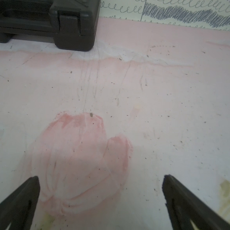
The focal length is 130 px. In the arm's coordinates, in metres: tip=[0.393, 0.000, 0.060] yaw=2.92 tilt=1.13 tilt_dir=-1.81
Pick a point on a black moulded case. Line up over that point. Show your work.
Black moulded case: pixel (25, 20)
Where the gripper would land: (99, 193)
Error right in the image ~ -0.126 m
Error up in the image ~ 0.225 m
Image right, in the arm's axes = (cos(yaw), sin(yaw)) = (cos(2.92), sin(2.92)) = (-0.976, 0.220)
Image up, in the arm's axes = (-sin(yaw), cos(yaw)) = (-0.220, -0.976)
Move = error right * image right + error up * image up = -0.126 * (-0.976, 0.220) + 0.225 * (-0.220, -0.976) = (0.073, -0.247) m
Target = tip + move = (0.393, 0.000) + (0.073, -0.247) = (0.466, -0.247) m
Distance to move = sqrt(0.073**2 + (-0.247)**2) = 0.258 m
Already lined up (within 0.02 m)? 0.258 >= 0.02, so no
